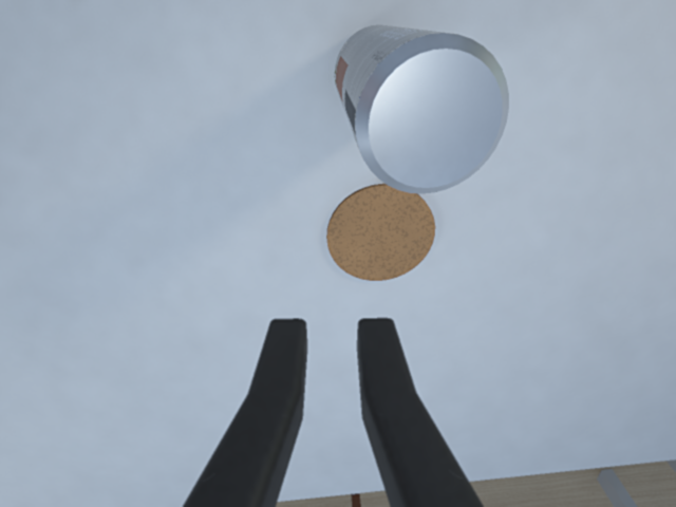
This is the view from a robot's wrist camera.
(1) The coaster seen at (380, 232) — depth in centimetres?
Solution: 29.7
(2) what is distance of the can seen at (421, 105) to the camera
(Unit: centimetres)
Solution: 12.3
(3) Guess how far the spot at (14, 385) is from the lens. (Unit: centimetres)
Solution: 36.6
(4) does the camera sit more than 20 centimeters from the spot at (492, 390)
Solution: yes
